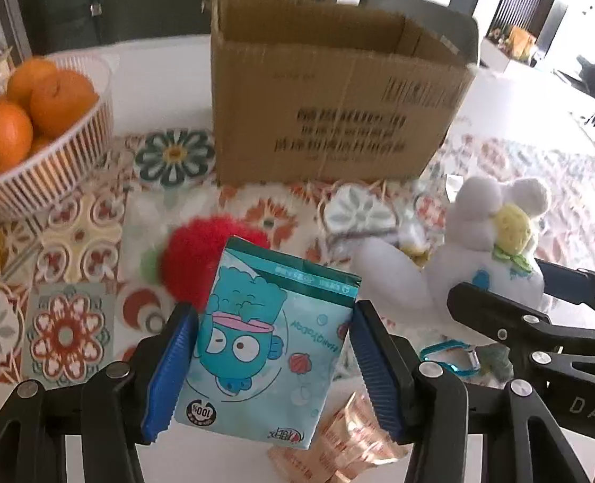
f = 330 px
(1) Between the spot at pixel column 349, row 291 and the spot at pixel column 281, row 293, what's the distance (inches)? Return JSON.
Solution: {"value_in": 1.0}
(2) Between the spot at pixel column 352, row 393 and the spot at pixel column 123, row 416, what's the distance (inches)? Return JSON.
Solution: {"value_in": 7.7}
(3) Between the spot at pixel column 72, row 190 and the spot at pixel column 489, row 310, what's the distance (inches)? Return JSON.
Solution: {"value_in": 14.5}
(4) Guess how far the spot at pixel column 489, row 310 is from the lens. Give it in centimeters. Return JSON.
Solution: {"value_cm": 12.1}
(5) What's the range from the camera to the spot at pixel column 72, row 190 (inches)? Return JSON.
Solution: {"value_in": 11.1}
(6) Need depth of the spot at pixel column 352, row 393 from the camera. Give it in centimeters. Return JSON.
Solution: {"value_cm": 22.3}
